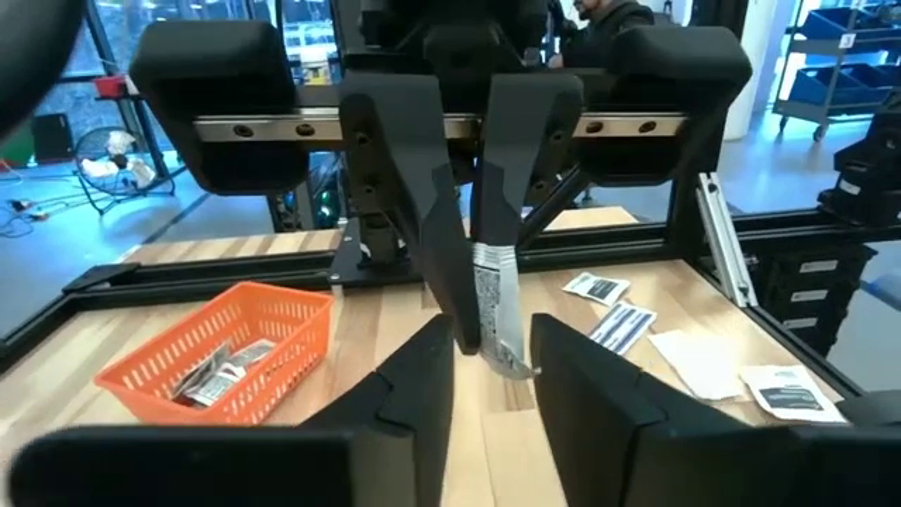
<question>If the gripper shifted slightly right, as seen from its camera, would its distance to the thin white packet @ [698, 357] become larger or smaller?
A: larger
B: smaller</question>
<answer>B</answer>
<question>Would a gripper starting at the right edge of the image have less or more risk of hitting the thin white packet @ [698, 357] than one at the left edge?
A: more
B: less</question>
<answer>A</answer>
<question>Should the operator aim the camera further left or right to push the orange tray @ [258, 311] out of the frame sooner?
A: right
B: left</question>
<answer>A</answer>
